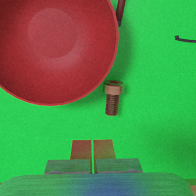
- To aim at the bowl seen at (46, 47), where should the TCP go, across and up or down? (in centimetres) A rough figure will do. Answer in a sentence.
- The horizontal and vertical correction to target the bowl is 6 cm to the left and 4 cm up.
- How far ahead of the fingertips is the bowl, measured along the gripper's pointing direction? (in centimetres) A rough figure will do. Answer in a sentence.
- Moving straight along its axis, the tool tip reaches the level of the bowl after 22 cm.
